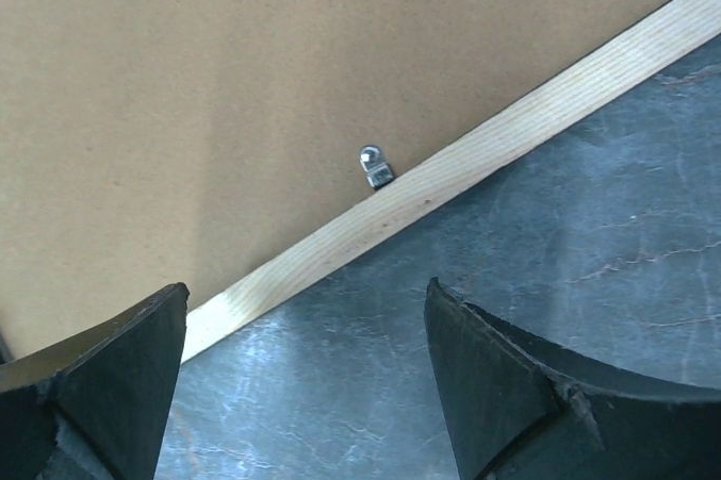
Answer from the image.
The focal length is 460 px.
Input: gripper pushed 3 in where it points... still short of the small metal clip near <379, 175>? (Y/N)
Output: N
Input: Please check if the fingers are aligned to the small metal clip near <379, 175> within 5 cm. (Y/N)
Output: Y
